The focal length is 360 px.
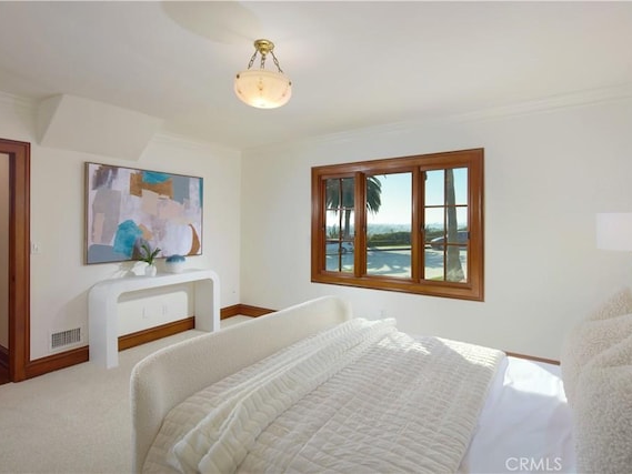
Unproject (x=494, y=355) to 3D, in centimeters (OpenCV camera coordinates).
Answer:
(100, 66, 199)

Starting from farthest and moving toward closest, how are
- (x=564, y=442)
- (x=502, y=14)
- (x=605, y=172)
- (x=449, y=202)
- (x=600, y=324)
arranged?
(x=449, y=202), (x=605, y=172), (x=502, y=14), (x=600, y=324), (x=564, y=442)

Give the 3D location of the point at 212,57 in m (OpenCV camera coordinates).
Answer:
(-0.67, -1.17, 2.31)

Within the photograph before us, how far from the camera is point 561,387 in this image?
1601 mm

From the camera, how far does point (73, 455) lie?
2071 mm

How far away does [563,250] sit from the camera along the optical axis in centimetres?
311

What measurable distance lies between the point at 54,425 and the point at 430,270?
3.44 meters

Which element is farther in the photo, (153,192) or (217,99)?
(153,192)

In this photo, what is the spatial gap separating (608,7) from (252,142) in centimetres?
372

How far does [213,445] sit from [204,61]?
7.36 ft

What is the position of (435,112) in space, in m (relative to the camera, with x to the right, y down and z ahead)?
(1.17, -1.22, 3.48)

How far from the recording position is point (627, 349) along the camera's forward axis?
1146 millimetres

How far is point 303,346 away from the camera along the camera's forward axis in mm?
2037

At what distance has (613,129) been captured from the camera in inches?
114

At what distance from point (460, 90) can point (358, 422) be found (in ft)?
8.69

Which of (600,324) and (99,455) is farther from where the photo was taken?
(99,455)

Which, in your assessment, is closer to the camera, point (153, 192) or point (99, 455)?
point (99, 455)

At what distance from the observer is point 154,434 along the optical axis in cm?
143

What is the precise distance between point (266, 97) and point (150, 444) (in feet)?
5.74

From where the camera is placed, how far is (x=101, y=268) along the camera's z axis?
367 centimetres

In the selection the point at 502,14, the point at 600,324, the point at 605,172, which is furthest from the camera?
the point at 605,172

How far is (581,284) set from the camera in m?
3.04

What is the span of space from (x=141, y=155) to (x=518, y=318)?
424 cm
